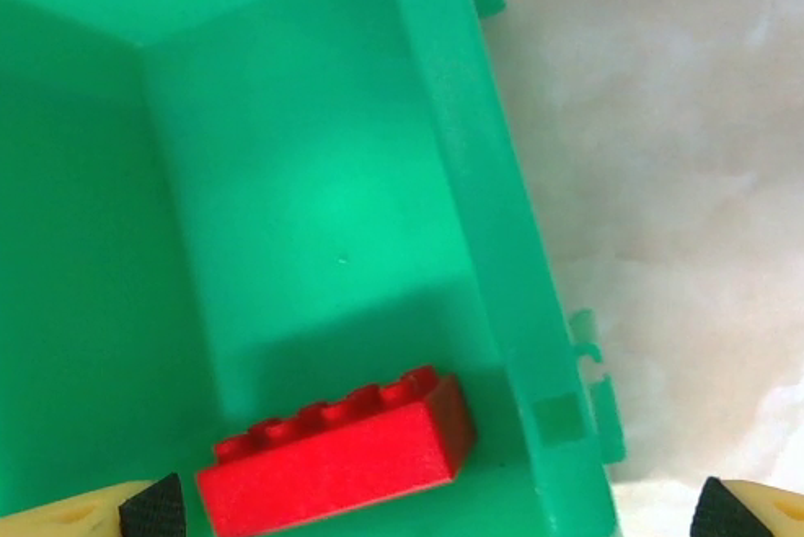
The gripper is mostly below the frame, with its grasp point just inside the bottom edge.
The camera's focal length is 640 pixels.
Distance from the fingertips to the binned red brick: 6.0 cm.
